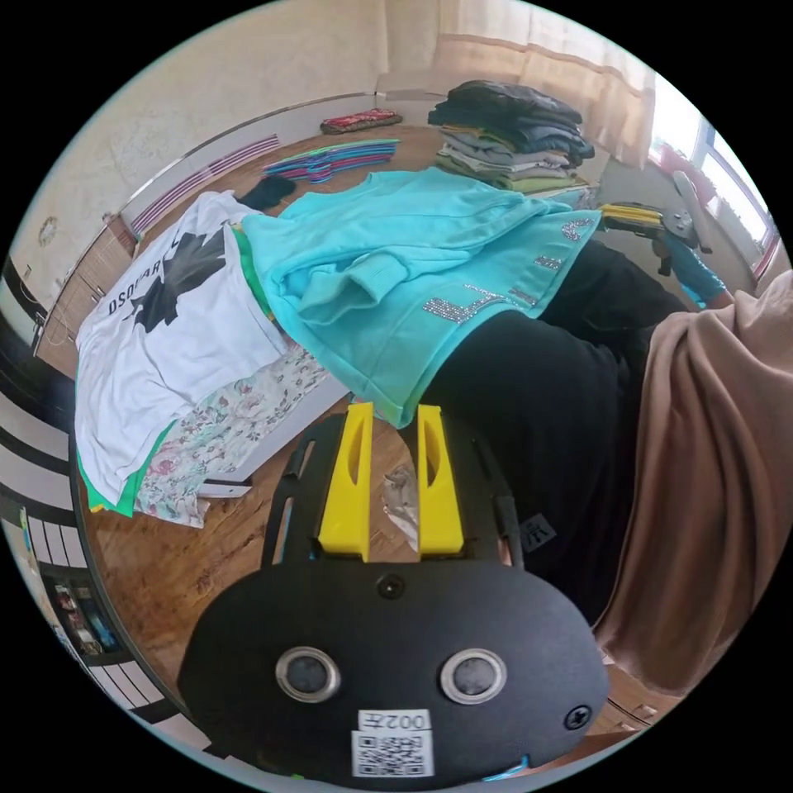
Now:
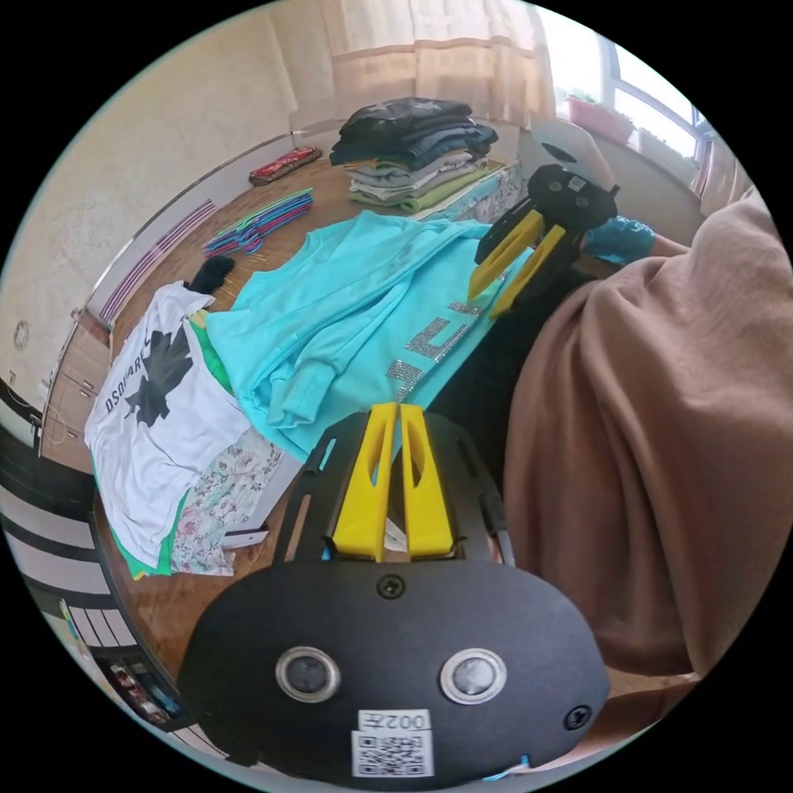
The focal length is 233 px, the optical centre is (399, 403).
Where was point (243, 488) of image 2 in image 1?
[238, 434]
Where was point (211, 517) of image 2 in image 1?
[193, 459]
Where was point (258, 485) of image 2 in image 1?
[256, 434]
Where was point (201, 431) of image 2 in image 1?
[210, 351]
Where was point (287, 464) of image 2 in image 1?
[294, 417]
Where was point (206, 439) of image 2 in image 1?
[214, 363]
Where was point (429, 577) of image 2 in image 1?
on the gripper
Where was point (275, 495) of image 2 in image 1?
[271, 449]
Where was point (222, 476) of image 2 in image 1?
[219, 414]
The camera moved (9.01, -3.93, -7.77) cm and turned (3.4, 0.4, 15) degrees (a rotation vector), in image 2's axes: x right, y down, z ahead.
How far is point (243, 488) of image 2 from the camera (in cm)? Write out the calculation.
In image 1: (238, 434)
Lens distortion: too large to triangulate
Depth by eye ≈ 53.5 cm
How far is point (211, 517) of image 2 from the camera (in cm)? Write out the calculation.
In image 1: (193, 459)
Lens distortion: too large to triangulate
Depth by eye ≈ 44.9 cm
